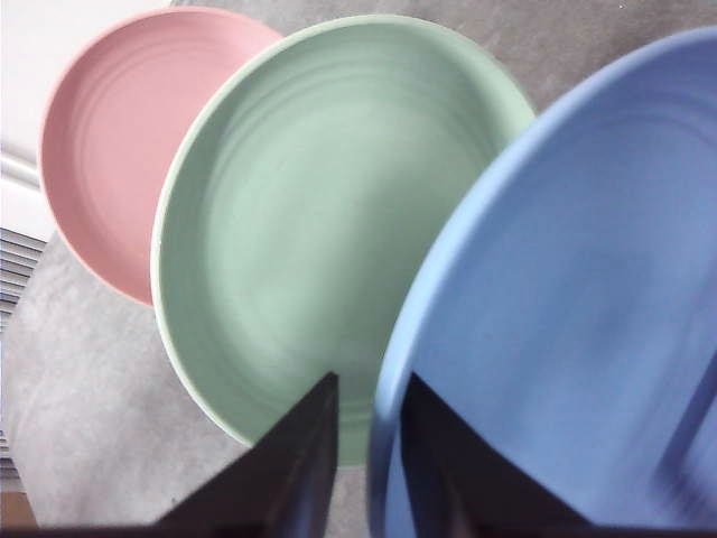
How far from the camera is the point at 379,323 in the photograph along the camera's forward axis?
0.251 m

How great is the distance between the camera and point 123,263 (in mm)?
334

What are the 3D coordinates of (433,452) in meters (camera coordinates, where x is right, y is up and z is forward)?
(0.011, -0.031, 0.085)

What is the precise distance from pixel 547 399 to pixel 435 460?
0.084 metres

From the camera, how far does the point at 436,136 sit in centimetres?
23.4

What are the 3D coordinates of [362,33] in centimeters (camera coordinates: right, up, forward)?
(-0.2, 9.1, 19.6)

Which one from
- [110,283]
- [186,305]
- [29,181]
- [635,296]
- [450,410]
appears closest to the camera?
[450,410]

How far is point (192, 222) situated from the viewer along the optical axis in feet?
0.618

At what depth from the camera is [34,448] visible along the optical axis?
1.892 ft

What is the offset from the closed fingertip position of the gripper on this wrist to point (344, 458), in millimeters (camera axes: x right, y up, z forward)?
(-12, -60, 112)

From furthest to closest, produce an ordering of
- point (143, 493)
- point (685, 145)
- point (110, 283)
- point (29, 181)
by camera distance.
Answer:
point (29, 181) > point (143, 493) > point (110, 283) > point (685, 145)

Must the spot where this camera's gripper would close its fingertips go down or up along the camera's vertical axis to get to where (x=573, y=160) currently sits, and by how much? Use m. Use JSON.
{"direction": "up", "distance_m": 0.055}

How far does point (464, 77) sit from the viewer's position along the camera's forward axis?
0.734 ft

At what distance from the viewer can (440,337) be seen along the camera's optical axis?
12.2cm

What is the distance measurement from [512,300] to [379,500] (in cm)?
6.2

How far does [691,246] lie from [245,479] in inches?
6.09

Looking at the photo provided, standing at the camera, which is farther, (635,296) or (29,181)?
(29,181)

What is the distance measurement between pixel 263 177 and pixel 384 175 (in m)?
0.057

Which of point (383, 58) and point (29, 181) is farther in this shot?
point (29, 181)

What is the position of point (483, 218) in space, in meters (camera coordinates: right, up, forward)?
(0.022, 0.009, 0.096)

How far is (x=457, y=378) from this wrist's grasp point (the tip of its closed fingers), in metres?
0.024

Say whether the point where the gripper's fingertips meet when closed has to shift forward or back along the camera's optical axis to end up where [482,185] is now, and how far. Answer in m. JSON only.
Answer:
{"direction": "back", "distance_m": 0.027}

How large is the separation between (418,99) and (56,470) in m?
0.550

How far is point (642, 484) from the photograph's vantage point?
0.188m

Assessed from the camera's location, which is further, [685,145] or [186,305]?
[186,305]

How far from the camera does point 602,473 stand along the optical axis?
174 millimetres

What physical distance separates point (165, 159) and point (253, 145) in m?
0.176
